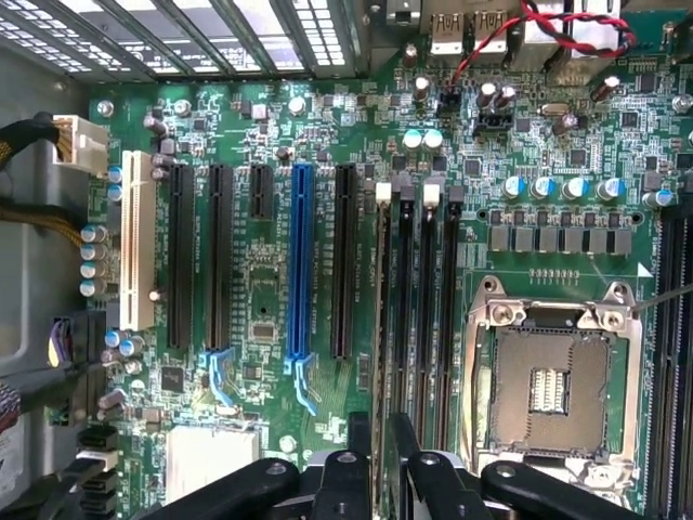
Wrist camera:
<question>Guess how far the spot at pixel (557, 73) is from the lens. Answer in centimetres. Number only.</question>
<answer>18.1</answer>
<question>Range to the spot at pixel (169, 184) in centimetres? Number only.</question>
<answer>20.6</answer>
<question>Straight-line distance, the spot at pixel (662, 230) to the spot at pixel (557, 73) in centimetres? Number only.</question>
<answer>8.3</answer>
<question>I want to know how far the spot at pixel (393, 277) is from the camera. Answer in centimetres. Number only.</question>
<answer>20.1</answer>
